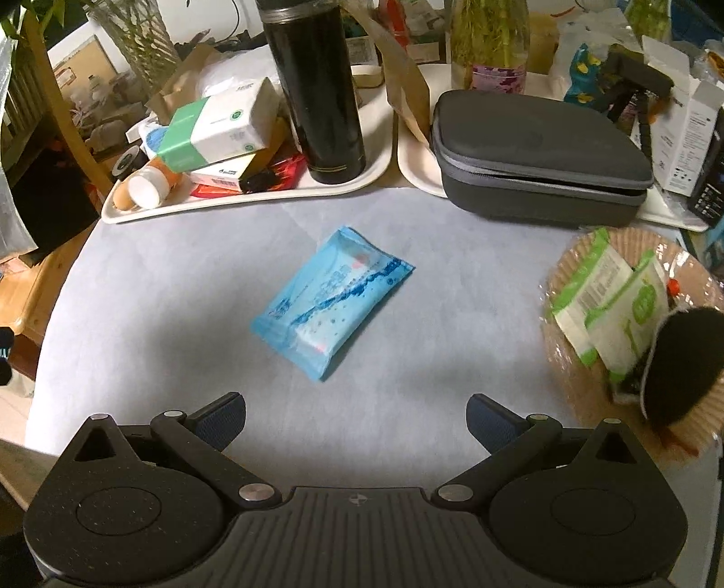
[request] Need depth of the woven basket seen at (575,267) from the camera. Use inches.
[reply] 9.4 in.
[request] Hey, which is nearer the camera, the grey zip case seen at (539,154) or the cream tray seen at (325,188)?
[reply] The grey zip case.
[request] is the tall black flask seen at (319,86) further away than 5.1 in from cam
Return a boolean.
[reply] True
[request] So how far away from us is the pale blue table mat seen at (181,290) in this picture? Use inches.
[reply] 12.4 in.
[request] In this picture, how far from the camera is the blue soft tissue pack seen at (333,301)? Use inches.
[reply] 10.6 in.
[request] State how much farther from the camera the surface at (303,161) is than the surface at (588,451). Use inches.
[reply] 11.5 in.
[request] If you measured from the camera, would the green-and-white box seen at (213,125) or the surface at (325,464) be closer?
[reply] The surface at (325,464).
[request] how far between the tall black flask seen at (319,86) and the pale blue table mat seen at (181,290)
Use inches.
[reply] 9.3 in.
